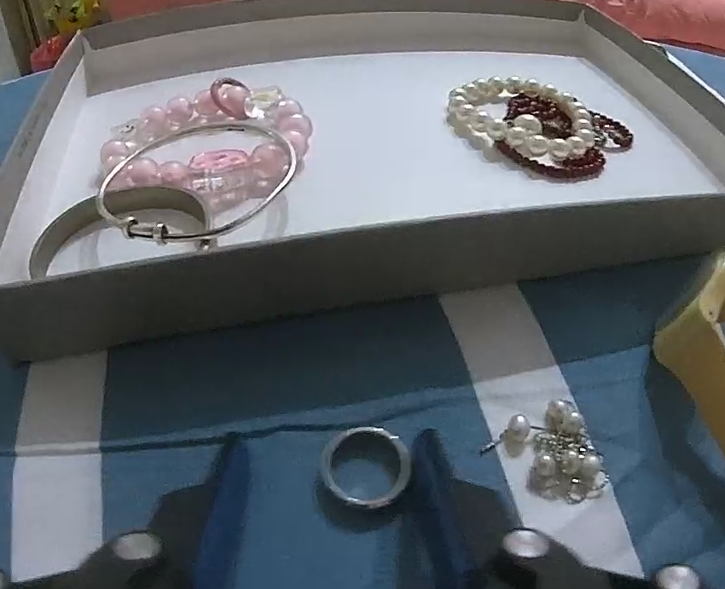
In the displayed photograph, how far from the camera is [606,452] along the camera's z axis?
12.9cm

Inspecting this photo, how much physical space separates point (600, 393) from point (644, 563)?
2.04 inches

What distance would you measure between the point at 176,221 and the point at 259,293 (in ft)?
0.185

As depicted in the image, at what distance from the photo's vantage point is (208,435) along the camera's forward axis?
0.128m

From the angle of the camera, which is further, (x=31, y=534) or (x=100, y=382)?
(x=100, y=382)

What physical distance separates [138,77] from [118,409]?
0.677 feet

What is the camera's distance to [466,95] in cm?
23.5

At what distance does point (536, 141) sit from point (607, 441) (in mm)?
128

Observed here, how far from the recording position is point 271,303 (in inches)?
5.67

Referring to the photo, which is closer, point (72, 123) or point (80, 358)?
point (80, 358)

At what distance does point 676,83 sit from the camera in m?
0.242

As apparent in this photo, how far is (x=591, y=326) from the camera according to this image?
0.514 feet

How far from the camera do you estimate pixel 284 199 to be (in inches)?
7.43

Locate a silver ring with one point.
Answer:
[365, 469]

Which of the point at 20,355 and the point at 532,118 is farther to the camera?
the point at 532,118

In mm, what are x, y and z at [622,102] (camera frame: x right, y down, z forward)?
(152, -113, 264)

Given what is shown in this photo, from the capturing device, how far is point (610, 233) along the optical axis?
0.511ft

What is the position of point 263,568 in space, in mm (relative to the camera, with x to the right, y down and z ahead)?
(-22, 62, 106)

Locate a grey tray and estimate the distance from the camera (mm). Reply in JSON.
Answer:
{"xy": [248, 309], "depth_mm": 144}
